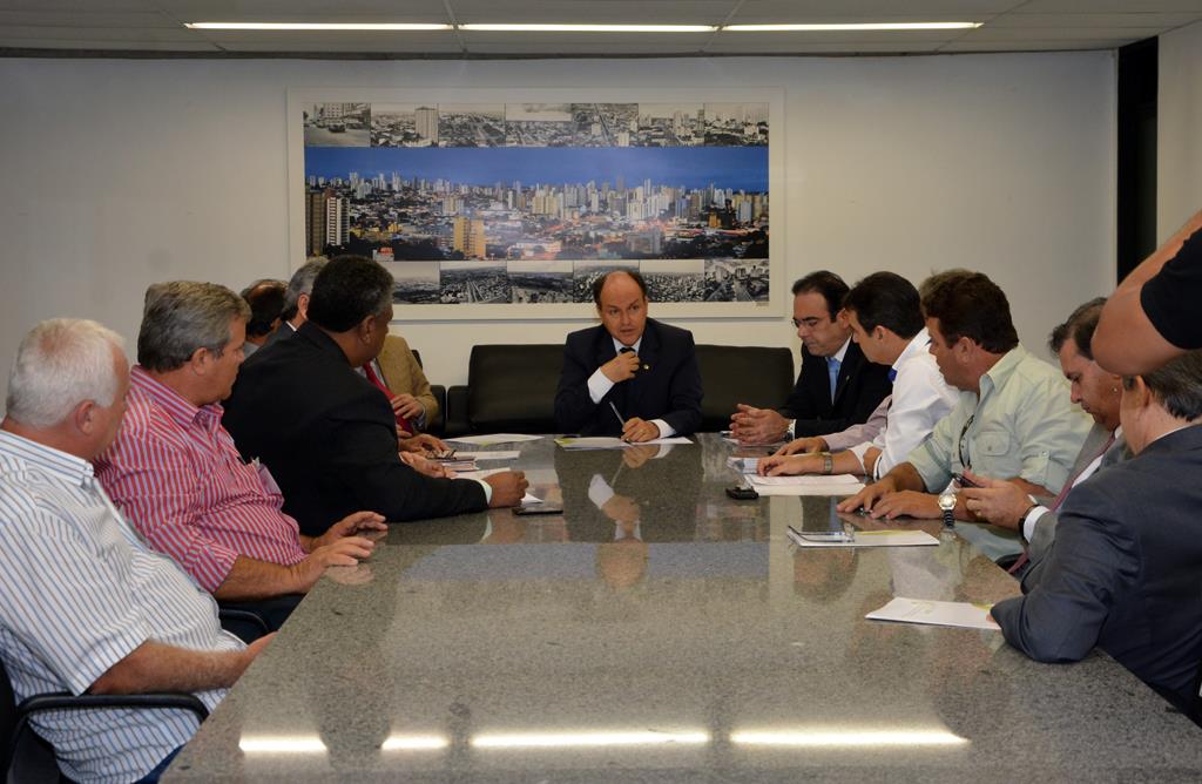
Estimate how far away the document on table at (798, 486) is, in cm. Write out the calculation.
Edges: (749, 485), (865, 485)
Real size across the view: about 32.8 cm
Size in the image = 865 - 749 = 116 px
Focal length: about 1280 px
Depth = focal length * real size / size in the image = 1280 * 32.8 / 116 = 361.9 cm
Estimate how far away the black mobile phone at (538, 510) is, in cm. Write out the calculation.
Edges: (512, 510), (563, 507)
Real size across the view: about 12.9 cm
Size in the image = sqrt((563 - 512)^2 + (510 - 507)^2) = 51 px
Depth = focal length * real size / size in the image = 1280 * 12.9 / 51 = 323.8 cm
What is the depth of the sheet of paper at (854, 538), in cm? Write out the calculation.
Edges: (789, 537), (939, 540)
Real size across the view: about 32.8 cm
Size in the image = sqrt((939 - 789)^2 + (540 - 537)^2) = 150 px
Depth = focal length * real size / size in the image = 1280 * 32.8 / 150 = 279.9 cm
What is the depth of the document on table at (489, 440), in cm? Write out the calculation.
Edges: (448, 443), (543, 435)
Real size across the view: about 37.5 cm
Size in the image = sqrt((543 - 448)^2 + (443 - 435)^2) = 95 px
Depth = focal length * real size / size in the image = 1280 * 37.5 / 95 = 505.3 cm
